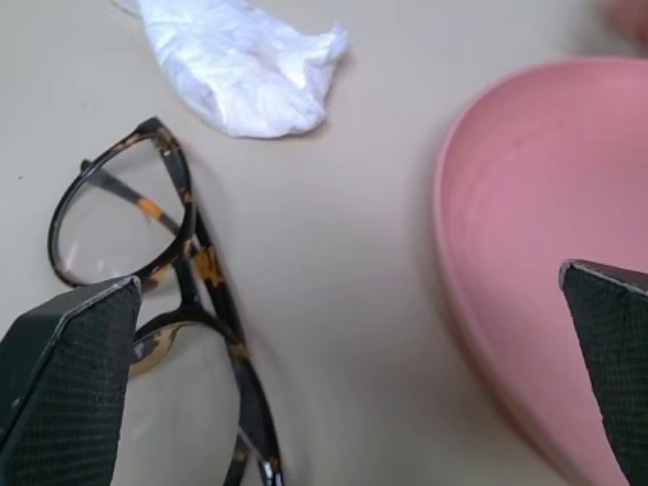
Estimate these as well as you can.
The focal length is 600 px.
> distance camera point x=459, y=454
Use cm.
approximately 15 centimetres
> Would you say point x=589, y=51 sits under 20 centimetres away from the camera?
no
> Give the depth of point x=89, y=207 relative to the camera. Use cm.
approximately 18 centimetres
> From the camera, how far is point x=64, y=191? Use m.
approximately 0.18 metres
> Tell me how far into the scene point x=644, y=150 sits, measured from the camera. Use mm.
approximately 239 millimetres
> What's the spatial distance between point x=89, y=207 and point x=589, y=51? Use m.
approximately 0.24 metres
